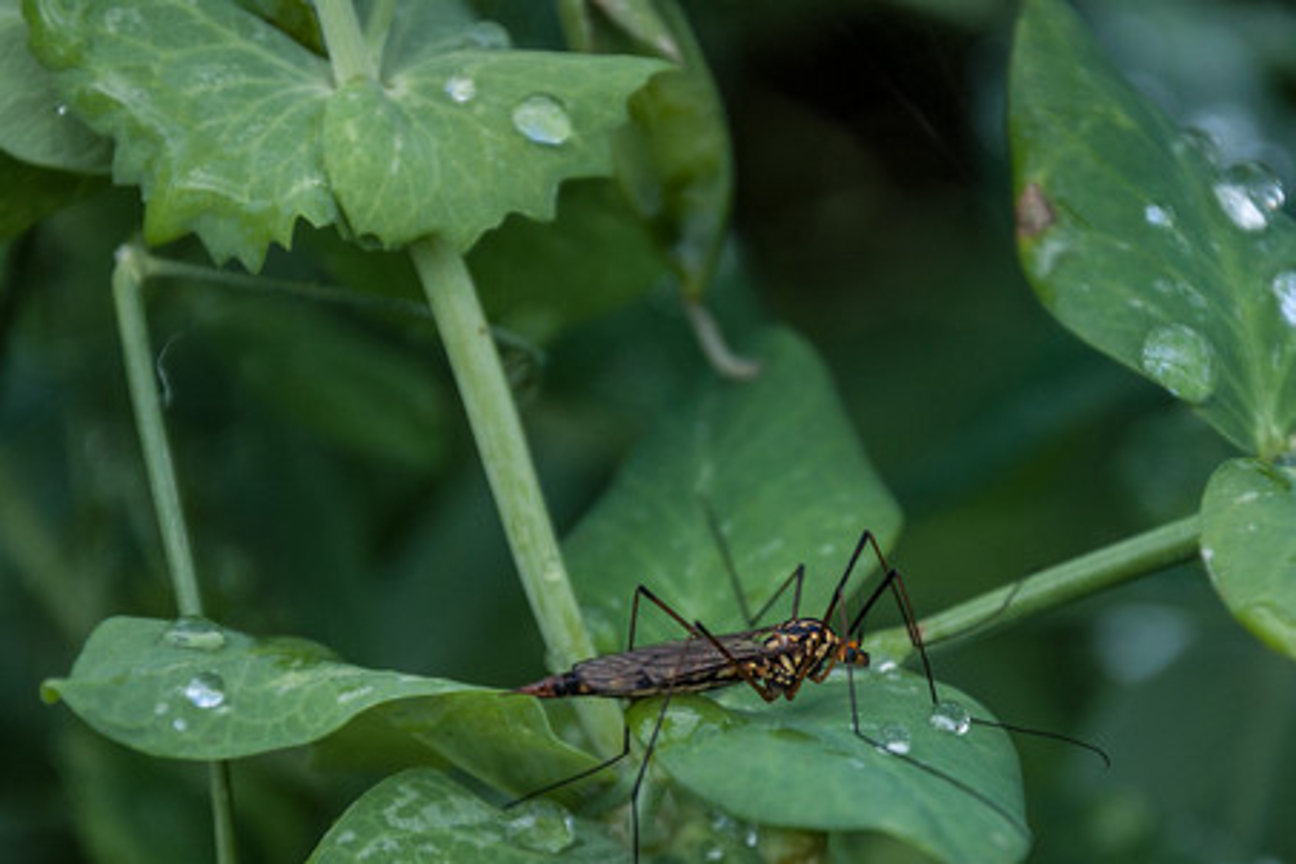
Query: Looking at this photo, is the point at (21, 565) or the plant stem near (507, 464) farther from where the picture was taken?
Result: The point at (21, 565).
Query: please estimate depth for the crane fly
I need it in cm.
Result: 15.3 cm.
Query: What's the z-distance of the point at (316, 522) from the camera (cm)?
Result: 21.1 cm.
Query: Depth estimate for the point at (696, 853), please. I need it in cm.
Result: 13.9 cm.
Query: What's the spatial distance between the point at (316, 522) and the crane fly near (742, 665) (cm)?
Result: 6.7 cm.
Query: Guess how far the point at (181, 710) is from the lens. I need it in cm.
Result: 13.2 cm.
